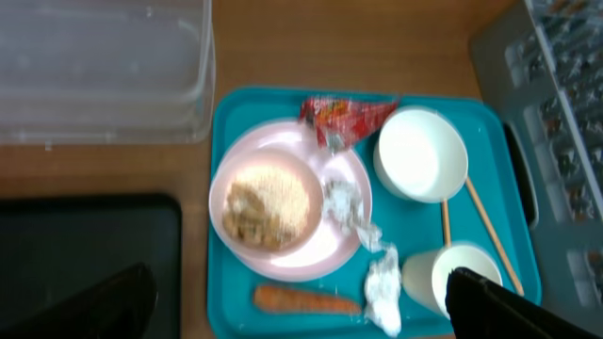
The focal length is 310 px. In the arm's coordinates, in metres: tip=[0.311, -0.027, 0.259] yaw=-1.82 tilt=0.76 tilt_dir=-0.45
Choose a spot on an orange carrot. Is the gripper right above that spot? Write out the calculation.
Orange carrot: at (277, 300)
Where the gripper would land: (256, 265)
Error right in the picture ≈ 0.023 m
Error up in the picture ≈ -0.034 m
Picture right, in the arm's axes = (cos(yaw), sin(yaw)) = (cos(-1.82), sin(-1.82)) = (-0.247, -0.969)
Picture up, in the arm's axes = (-sin(yaw), cos(yaw)) = (0.969, -0.247)
Move = error right × picture right + error up × picture up = 0.023 × (-0.247, -0.969) + (-0.034) × (0.969, -0.247) = (-0.039, -0.014) m
New position = tip + move = (0.311, -0.027) + (-0.039, -0.014) = (0.272, -0.041) m
Distance to move = √((-0.039)² + (-0.014)²) = 0.041 m
Lined up (within 0.02 m)? 0.041 ≥ 0.02, so no
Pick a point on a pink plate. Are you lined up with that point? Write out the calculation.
Pink plate: at (327, 250)
Where the gripper would land: (256, 265)
Error right in the picture ≈ 0.081 m
Error up in the picture ≈ 0.017 m
Picture right, in the arm's axes = (cos(yaw), sin(yaw)) = (cos(-1.82), sin(-1.82)) = (-0.247, -0.969)
Picture up, in the arm's axes = (-sin(yaw), cos(yaw)) = (0.969, -0.247)
Move = error right × picture right + error up × picture up = 0.081 × (-0.247, -0.969) + 0.017 × (0.969, -0.247) = (-0.004, -0.083) m
New position = tip + move = (0.311, -0.027) + (-0.004, -0.083) = (0.307, -0.110) m
Distance to move = √((-0.004)² + (-0.083)²) = 0.083 m
Lined up (within 0.02 m)? 0.083 ≥ 0.02, so no
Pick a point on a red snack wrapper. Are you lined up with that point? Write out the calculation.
Red snack wrapper: at (344, 121)
Where the gripper would land: (256, 265)
Error right in the picture ≈ 0.100 m
Error up in the picture ≈ 0.175 m
Picture right, in the arm's axes = (cos(yaw), sin(yaw)) = (cos(-1.82), sin(-1.82)) = (-0.247, -0.969)
Picture up, in the arm's axes = (-sin(yaw), cos(yaw)) = (0.969, -0.247)
Move = error right × picture right + error up × picture up = 0.100 × (-0.247, -0.969) + 0.175 × (0.969, -0.247) = (0.145, -0.140) m
New position = tip + move = (0.311, -0.027) + (0.145, -0.140) = (0.456, -0.167) m
Distance to move = √(0.145² + (-0.140)²) = 0.202 m
Lined up (within 0.02 m)? 0.202 ≥ 0.02, so no
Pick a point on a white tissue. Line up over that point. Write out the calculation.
White tissue: at (383, 278)
Where the gripper would land: (256, 265)
Error right in the picture ≈ 0.146 m
Error up in the picture ≈ -0.012 m
Picture right, in the arm's axes = (cos(yaw), sin(yaw)) = (cos(-1.82), sin(-1.82)) = (-0.247, -0.969)
Picture up, in the arm's axes = (-sin(yaw), cos(yaw)) = (0.969, -0.247)
Move = error right × picture right + error up × picture up = 0.146 × (-0.247, -0.969) + (-0.012) × (0.969, -0.247) = (-0.048, -0.139) m
New position = tip + move = (0.311, -0.027) + (-0.048, -0.139) = (0.263, -0.166) m
Distance to move = √((-0.048)² + (-0.139)²) = 0.147 m
Lined up before moving (within 0.02 m)? 0.147 ≥ 0.02, so no
